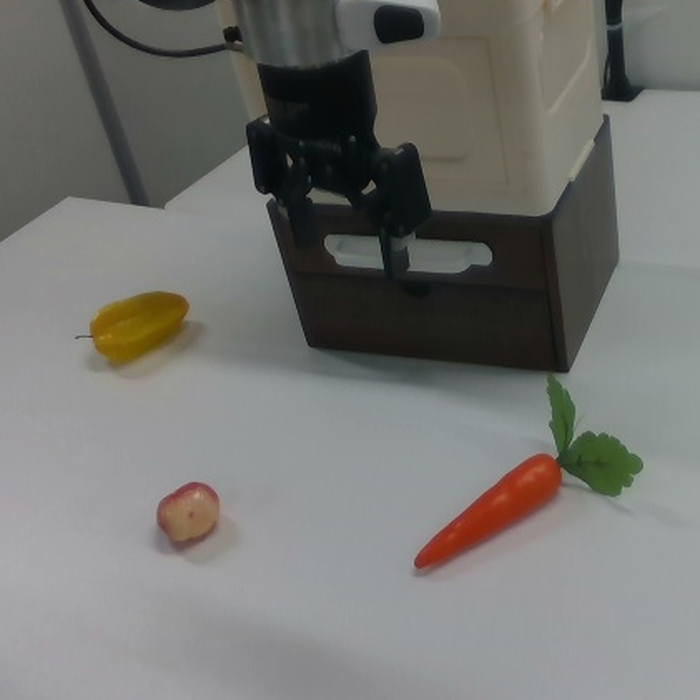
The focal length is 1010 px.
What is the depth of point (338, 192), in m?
0.727
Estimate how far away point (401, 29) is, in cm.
65.5
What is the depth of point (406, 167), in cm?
69.1
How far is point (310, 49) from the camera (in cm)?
63.9
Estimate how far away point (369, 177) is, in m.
0.723
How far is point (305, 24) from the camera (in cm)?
63.0
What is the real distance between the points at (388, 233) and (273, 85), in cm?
12.8
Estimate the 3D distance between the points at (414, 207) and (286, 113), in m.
0.109
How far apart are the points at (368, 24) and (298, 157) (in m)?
0.120
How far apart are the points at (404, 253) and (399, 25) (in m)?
0.166
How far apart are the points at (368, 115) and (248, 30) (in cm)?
9.6
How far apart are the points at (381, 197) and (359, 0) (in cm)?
14.2
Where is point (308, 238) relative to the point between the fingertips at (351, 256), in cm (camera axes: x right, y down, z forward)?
-3.7, -1.5, 1.8
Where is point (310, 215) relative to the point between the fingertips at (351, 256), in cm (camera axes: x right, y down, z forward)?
-3.4, -3.3, 1.3
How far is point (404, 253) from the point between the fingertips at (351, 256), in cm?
5.9
